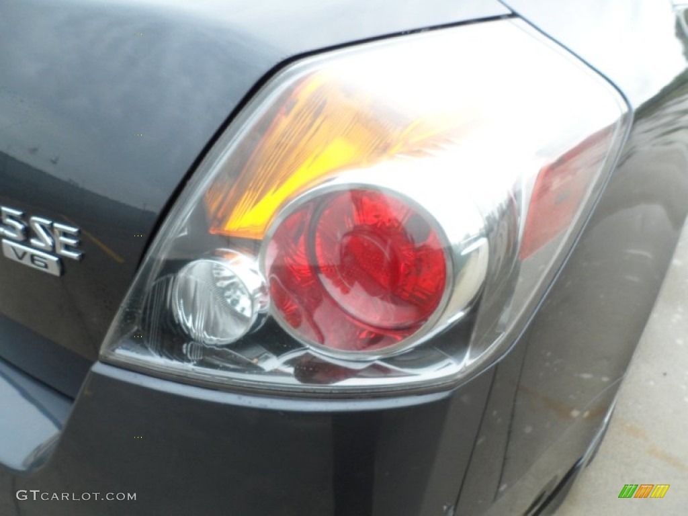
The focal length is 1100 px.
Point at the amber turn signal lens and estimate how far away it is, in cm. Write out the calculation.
Location: (316, 150)
Edges: (205, 202), (455, 115)
Apparent size = sqrt((455 - 205)^2 + (202 - 115)^2) = 265 px
Physical size: about 18.8 cm
Distance from the camera = focal length * physical size / apparent size = 1100 * 18.8 / 265 = 78.0 cm
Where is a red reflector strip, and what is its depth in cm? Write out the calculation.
Location: (563, 192)
Edges: (520, 258), (607, 127)
Apparent size = sqrt((607 - 520)^2 + (258 - 127)^2) = 157 px
Physical size: about 11.8 cm
Distance from the camera = focal length * physical size / apparent size = 1100 * 11.8 / 157 = 82.7 cm
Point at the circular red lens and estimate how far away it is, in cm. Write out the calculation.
Location: (355, 270)
Edges: (266, 270), (445, 270)
Apparent size = 445 - 266 = 179 px
Physical size: about 12.6 cm
Distance from the camera = focal length * physical size / apparent size = 1100 * 12.6 / 179 = 77.4 cm
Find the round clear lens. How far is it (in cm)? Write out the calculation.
Location: (218, 298)
Edges: (177, 322), (259, 275)
Apparent size = sqrt((259 - 177)^2 + (322 - 275)^2) = 95 px
Physical size: about 6.8 cm
Distance from the camera = focal length * physical size / apparent size = 1100 * 6.8 / 95 = 78.7 cm
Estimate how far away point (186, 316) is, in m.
0.80
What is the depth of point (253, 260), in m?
0.78
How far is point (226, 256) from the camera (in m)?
0.79
